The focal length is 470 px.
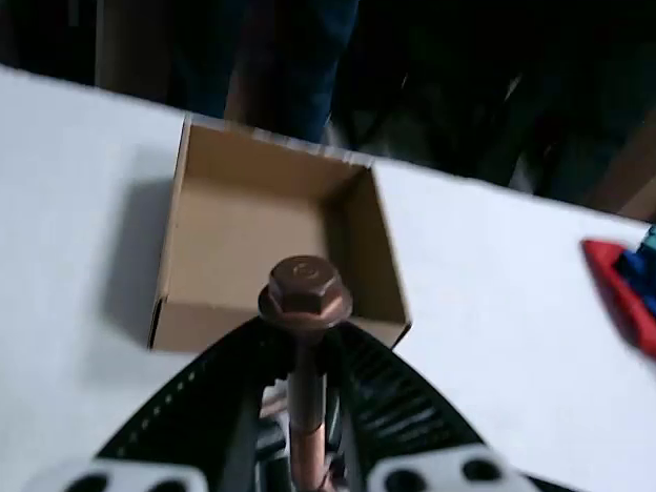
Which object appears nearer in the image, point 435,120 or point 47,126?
point 47,126

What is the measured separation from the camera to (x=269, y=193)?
424 mm

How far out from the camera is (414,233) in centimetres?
47.0

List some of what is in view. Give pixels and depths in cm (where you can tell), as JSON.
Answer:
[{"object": "copper bolt", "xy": [305, 292]}, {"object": "box", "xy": [273, 246], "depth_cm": 39.2}]

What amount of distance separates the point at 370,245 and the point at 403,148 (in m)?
1.707

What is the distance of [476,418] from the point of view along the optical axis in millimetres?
343

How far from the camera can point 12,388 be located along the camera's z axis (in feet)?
0.830

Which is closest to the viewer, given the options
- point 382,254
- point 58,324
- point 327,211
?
point 58,324

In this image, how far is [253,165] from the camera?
1.334ft

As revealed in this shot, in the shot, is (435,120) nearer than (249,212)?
No

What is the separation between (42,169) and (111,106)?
0.351 ft

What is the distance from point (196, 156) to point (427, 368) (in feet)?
0.836

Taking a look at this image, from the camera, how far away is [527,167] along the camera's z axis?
2.357 metres

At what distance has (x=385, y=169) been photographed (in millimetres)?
529

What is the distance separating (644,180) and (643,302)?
1.484 metres

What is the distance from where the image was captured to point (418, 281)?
42.4 centimetres

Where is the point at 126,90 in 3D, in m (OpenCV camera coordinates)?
(-0.509, -0.392, 1.201)

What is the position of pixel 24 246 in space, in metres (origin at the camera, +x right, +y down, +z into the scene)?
(-0.201, 0.000, 0.314)
